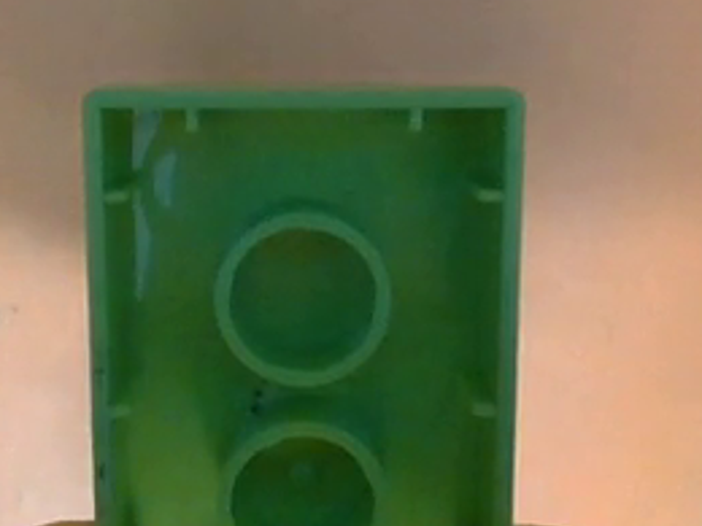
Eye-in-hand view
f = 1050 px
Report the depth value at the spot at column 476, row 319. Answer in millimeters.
90 millimeters
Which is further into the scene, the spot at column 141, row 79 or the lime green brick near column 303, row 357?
the spot at column 141, row 79
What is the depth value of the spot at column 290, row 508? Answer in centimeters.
9.3 centimeters
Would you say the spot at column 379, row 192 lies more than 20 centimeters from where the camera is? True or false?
false
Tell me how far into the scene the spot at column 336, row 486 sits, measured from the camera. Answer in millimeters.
93 millimeters
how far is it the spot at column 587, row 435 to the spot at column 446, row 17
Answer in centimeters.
5.5 centimeters
